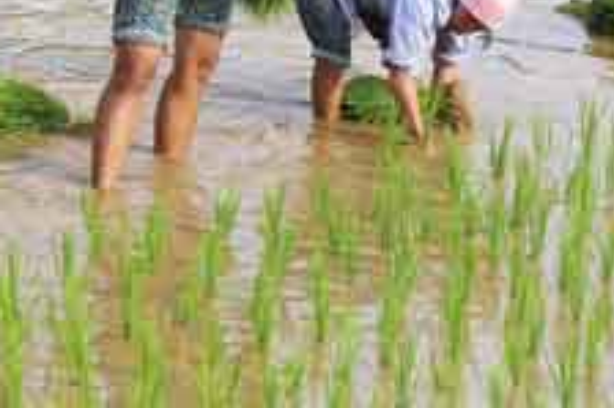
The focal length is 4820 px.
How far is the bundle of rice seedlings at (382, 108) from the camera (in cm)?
1164.5
